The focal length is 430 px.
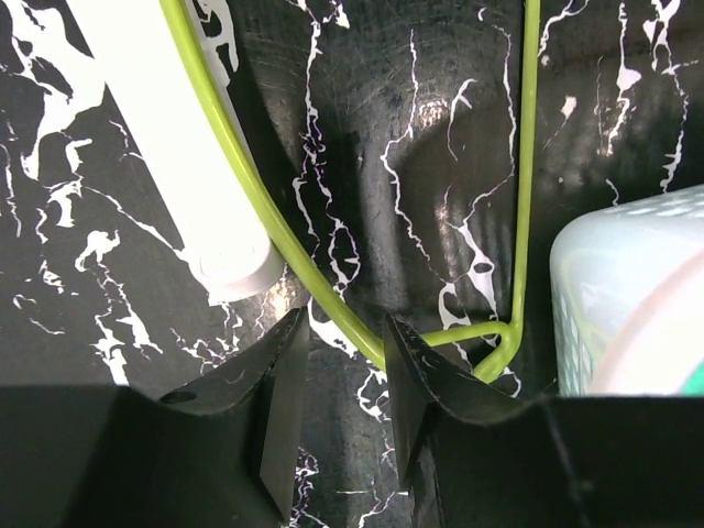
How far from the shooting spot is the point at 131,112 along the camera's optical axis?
0.13 m

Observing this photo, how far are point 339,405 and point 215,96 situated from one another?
14.0 centimetres

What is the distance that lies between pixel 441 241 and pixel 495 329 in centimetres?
4.5

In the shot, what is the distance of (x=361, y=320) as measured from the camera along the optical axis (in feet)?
0.59

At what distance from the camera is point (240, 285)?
0.14 metres

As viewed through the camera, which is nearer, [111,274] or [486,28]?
[486,28]

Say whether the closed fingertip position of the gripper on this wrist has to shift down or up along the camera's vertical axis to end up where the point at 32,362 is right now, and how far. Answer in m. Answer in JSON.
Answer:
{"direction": "down", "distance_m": 0.021}

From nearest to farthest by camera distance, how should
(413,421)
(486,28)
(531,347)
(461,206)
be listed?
(413,421), (486,28), (461,206), (531,347)

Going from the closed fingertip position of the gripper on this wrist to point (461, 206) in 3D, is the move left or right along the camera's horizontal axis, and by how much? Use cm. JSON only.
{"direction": "right", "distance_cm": 4.3}

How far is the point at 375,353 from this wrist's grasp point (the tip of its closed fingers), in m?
0.02

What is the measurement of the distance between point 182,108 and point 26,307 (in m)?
0.11

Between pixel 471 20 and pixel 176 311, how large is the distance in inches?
6.06

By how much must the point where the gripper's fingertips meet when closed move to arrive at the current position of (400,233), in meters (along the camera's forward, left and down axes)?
(0.018, -0.020, -0.033)

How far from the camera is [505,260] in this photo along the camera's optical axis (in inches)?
6.79

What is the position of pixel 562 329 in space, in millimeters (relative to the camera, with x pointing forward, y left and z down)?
(162, -79, 23)

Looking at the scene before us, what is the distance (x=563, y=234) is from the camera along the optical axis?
0.15 meters

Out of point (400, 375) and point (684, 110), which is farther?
point (684, 110)

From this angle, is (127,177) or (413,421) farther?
(127,177)

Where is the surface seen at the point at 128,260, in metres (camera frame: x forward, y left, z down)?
(0.167, 0.088, -0.003)

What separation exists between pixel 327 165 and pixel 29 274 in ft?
0.41

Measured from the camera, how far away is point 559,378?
0.620 ft

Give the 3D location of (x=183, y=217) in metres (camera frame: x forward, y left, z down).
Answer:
(0.139, 0.056, -0.017)

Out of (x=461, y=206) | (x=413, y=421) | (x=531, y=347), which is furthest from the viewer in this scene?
(x=531, y=347)

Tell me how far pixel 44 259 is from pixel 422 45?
16.2 cm

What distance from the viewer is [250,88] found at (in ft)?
0.48

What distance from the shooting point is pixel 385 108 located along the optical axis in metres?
0.15

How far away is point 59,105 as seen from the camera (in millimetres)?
145
